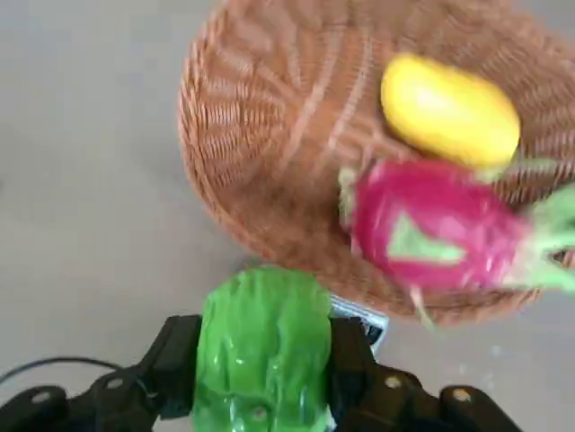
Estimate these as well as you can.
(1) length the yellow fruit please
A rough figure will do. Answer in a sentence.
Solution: At its longest, the yellow fruit measures roughly 111mm.
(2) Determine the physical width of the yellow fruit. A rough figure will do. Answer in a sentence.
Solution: The yellow fruit is roughly 63mm across.
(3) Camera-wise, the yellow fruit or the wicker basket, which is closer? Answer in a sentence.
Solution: When the yellow fruit and the wicker basket are compared by distance to the camera, the closer is the yellow fruit.
